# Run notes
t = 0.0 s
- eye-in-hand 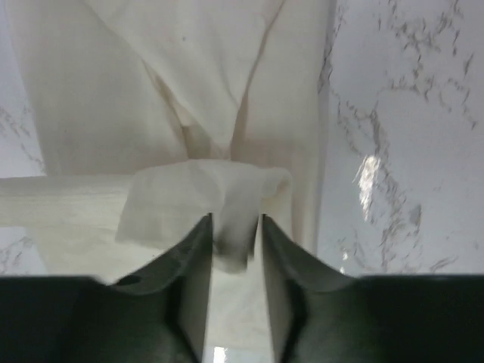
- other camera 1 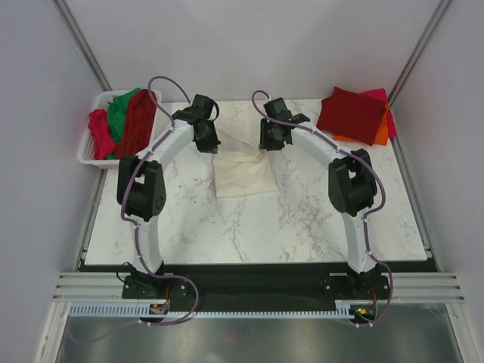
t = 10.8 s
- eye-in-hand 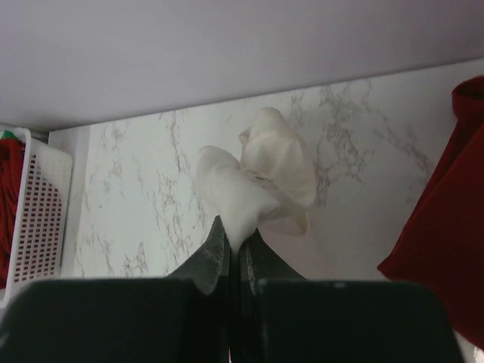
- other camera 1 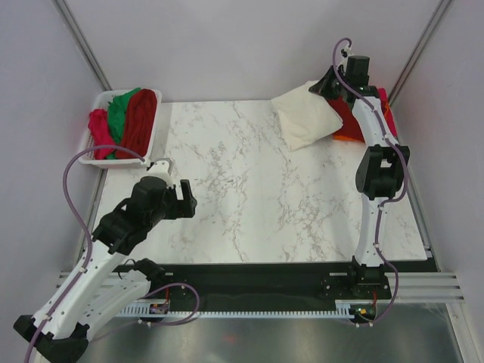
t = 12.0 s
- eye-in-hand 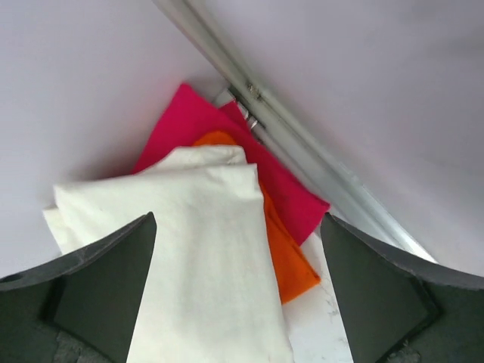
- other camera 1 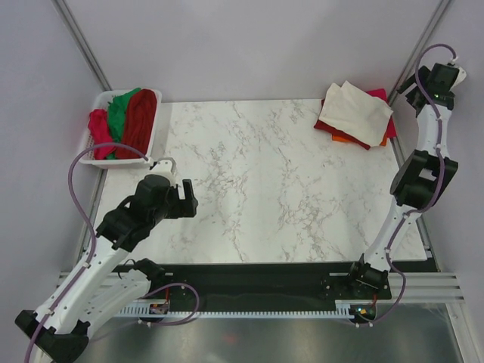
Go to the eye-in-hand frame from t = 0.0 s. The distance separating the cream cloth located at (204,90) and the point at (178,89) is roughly 2.0cm.
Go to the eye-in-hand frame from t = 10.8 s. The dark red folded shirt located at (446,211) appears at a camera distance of 21.1cm.
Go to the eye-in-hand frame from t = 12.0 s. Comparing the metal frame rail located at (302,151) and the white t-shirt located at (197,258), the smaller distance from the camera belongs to the white t-shirt.
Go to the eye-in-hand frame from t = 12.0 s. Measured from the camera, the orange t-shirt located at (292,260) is 30.6cm away.
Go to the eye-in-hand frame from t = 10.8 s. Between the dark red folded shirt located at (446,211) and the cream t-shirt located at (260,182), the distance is 16.1cm.
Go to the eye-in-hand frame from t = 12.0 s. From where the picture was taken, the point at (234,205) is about 29.9cm away.
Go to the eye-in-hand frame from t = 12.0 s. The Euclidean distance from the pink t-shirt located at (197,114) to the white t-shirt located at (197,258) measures 16.4cm.
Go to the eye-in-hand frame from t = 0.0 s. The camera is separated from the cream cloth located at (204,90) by 20.1cm.
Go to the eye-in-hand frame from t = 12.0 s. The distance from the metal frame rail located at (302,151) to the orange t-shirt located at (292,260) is 12.5cm.
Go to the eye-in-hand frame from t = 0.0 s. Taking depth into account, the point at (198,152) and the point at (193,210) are 7.0cm apart.
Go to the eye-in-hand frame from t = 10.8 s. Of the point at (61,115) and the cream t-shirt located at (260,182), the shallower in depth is the cream t-shirt located at (260,182).
